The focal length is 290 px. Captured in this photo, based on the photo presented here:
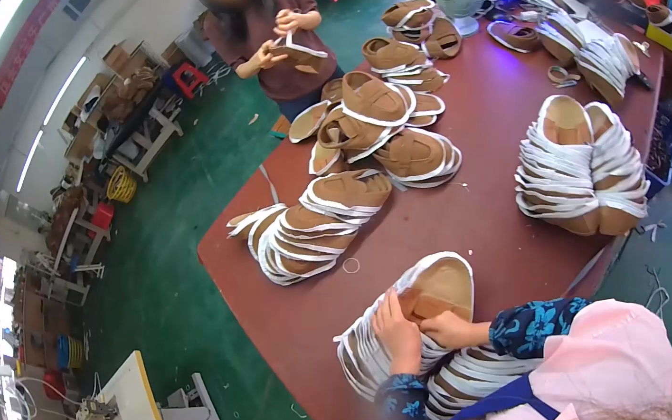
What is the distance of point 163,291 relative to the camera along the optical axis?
2.029 m

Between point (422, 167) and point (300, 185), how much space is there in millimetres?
417

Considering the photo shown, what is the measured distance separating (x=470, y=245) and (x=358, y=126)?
1.457ft

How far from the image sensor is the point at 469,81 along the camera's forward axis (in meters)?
0.898

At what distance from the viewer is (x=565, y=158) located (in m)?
0.527

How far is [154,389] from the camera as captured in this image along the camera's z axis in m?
1.720

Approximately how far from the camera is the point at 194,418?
4.331 feet

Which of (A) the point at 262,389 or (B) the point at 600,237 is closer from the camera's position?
(B) the point at 600,237

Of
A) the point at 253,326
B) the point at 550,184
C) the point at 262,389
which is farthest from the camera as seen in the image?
the point at 262,389

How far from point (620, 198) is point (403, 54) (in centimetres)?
82.6

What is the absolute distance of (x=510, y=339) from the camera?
0.399 metres

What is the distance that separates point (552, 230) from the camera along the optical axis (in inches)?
23.77

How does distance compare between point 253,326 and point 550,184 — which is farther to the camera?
point 253,326

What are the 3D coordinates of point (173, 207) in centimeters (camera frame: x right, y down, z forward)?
(-150.5, -2.7, 239.4)

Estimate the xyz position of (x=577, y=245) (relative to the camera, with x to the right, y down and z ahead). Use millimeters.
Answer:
(635, 91, 574)

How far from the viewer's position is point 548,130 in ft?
1.997

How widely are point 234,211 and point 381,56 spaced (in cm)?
79.1

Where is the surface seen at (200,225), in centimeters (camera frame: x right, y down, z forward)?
(-111.9, 12.2, 221.9)

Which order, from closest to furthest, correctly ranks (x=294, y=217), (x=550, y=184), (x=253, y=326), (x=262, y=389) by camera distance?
1. (x=550, y=184)
2. (x=294, y=217)
3. (x=253, y=326)
4. (x=262, y=389)

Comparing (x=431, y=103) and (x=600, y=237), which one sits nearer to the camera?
(x=600, y=237)

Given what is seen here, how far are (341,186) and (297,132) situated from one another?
1.290 feet

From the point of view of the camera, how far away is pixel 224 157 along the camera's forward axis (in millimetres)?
2276

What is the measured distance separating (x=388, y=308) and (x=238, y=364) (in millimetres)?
1504
